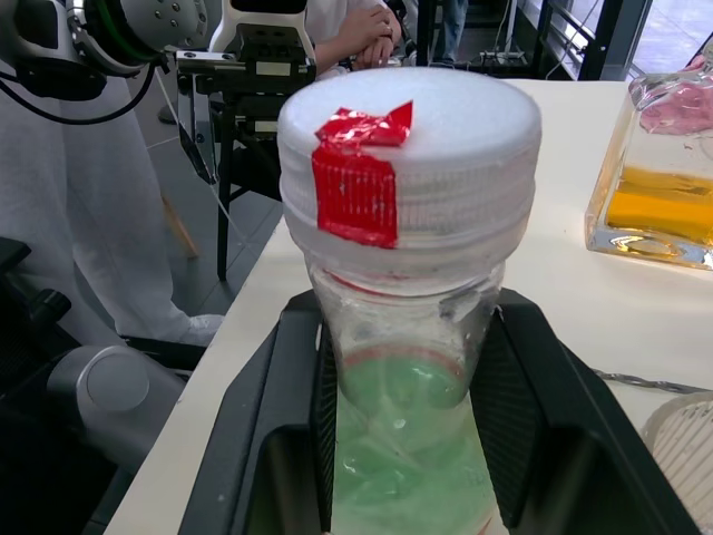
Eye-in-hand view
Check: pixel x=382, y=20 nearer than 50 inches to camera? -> yep
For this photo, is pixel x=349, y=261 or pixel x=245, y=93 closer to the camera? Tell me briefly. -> For pixel x=349, y=261 versus pixel x=245, y=93, closer to the camera is pixel x=349, y=261.
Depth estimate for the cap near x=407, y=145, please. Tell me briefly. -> The estimated depth of the cap near x=407, y=145 from the camera is 2.2 inches.
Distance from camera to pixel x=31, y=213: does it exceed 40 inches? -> nope
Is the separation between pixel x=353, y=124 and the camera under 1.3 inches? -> nope
